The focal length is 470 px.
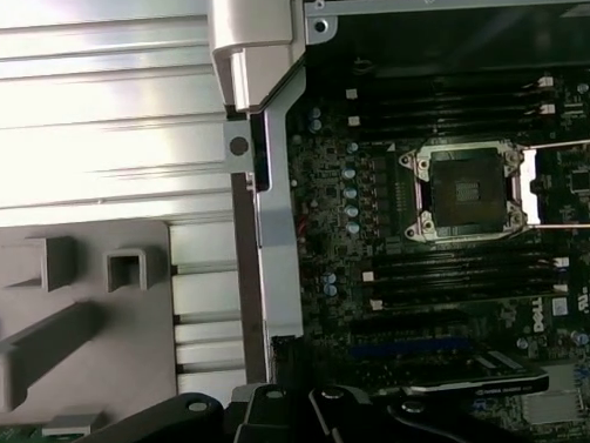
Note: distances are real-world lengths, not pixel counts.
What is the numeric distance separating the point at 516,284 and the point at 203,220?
0.248 metres

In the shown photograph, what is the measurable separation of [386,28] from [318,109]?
0.119m

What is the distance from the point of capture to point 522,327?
0.374 meters

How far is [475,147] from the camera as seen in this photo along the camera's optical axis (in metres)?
0.366

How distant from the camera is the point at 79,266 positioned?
0.357 metres

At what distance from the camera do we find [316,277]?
357 millimetres

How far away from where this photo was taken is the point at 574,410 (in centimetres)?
37.5

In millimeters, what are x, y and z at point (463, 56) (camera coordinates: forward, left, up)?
(328, -118, 115)

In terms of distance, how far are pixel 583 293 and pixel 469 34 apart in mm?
234

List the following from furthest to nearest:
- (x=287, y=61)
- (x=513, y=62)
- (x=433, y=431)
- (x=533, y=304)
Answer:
(x=533, y=304)
(x=513, y=62)
(x=287, y=61)
(x=433, y=431)

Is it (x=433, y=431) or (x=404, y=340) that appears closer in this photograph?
(x=433, y=431)

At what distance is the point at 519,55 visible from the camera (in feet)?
1.086

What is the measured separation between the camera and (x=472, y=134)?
14.36 inches

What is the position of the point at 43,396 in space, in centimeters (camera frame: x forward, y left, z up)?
(35.6, 19.8, -13.8)

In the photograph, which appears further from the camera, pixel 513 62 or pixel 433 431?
pixel 513 62

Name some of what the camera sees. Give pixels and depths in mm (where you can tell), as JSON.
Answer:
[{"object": "dark square socket", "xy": [467, 192], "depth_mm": 365}, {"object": "grey fixture block", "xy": [34, 269]}]

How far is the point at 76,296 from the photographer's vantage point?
0.357m

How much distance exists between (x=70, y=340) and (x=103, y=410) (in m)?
0.080
